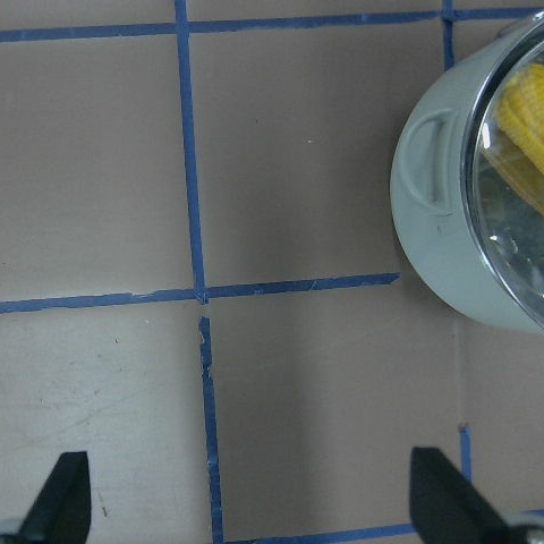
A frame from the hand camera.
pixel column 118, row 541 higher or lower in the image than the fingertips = lower
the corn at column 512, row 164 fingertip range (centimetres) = 40.4
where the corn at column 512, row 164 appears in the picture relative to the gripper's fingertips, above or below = above
